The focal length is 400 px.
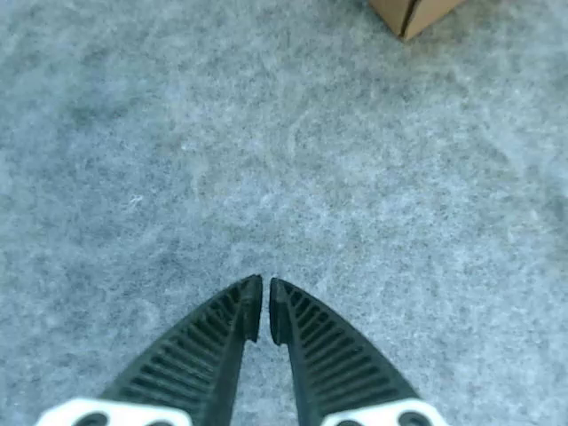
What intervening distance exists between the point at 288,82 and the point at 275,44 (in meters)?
0.016

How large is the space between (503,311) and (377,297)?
4.1cm

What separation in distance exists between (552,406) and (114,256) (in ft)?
0.509

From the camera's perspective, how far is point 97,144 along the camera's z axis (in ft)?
0.498

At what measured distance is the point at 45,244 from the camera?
14.8cm

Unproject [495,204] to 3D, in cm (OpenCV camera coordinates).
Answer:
(6.8, -0.3, 13.7)

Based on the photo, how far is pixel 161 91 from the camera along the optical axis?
0.152 meters

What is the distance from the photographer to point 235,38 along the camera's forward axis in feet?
0.500

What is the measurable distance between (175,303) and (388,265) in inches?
2.96

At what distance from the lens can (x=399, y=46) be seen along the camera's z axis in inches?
5.79

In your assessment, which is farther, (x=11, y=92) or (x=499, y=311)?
(x=11, y=92)

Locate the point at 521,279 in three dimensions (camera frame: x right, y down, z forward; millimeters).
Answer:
(75, 22, 133)

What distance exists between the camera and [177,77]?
15.2 centimetres

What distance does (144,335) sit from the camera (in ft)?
0.459

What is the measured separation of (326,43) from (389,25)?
0.078 ft

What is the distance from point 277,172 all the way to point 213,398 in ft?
0.271

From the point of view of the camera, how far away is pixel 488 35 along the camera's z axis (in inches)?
5.70

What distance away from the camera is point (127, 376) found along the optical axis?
8.3 centimetres

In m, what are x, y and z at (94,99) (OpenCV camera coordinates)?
(-0.077, -0.043, 0.154)
